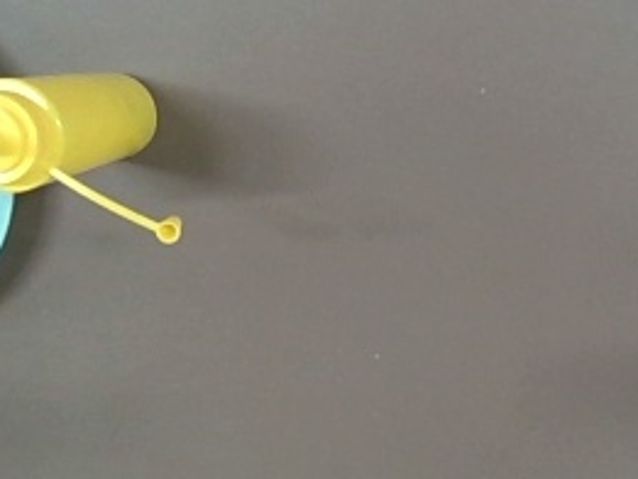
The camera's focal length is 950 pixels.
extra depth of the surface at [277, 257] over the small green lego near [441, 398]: Not in frame
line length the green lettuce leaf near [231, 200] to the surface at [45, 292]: No green lettuce leaf visible
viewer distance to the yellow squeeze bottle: 421 mm
